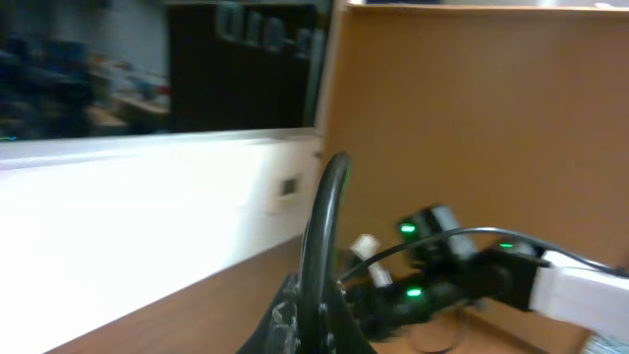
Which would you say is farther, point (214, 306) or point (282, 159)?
point (282, 159)

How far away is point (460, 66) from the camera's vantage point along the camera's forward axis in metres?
0.829

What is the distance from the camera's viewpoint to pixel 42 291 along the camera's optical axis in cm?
56.2

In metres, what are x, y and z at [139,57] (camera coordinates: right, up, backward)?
(-0.359, 0.245, -0.645)

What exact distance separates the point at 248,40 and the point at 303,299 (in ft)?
2.878

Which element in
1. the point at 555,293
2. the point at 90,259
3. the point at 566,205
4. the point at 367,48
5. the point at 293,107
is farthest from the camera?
the point at 293,107

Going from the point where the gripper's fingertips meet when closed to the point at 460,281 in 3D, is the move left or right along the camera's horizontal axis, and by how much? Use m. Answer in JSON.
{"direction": "right", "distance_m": 0.171}

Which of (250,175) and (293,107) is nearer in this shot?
(250,175)

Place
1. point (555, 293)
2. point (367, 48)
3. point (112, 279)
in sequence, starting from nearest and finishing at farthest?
point (555, 293), point (112, 279), point (367, 48)

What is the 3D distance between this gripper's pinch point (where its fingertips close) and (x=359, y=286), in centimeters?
33.5

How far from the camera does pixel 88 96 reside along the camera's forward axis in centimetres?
60.1

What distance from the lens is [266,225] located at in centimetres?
102.8

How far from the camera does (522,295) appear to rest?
0.330 m

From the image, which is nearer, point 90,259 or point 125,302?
point 90,259

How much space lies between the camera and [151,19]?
2.111ft

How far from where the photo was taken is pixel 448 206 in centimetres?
90.4

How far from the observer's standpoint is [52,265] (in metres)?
0.561

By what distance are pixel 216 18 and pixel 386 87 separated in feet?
1.667

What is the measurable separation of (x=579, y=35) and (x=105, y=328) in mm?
1183

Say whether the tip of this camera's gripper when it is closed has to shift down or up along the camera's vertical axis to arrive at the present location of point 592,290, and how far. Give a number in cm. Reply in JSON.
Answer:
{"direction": "down", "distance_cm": 7.2}

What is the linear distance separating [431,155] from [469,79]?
8.79 inches

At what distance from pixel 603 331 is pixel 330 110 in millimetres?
915

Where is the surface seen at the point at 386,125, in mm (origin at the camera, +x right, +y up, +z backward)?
(220, 161, -986)

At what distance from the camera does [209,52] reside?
2.506ft

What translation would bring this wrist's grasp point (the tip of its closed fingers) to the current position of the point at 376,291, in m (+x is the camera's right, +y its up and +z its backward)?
(0.078, -0.109, -0.305)

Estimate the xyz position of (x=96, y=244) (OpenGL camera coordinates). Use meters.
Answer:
(-0.424, -0.129, -0.613)

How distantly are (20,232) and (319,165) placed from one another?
0.841m
